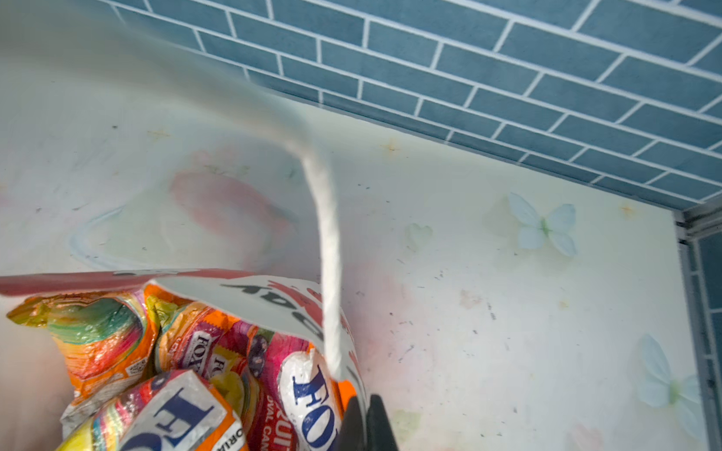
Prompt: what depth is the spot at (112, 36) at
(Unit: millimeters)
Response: About 479 mm

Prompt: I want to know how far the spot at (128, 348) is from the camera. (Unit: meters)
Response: About 0.15 m

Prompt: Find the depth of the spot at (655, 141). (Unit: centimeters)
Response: About 40 cm

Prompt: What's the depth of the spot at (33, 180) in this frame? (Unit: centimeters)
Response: About 38 cm

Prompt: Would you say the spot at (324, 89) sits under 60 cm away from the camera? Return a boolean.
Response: True

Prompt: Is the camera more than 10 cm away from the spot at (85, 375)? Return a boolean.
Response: True

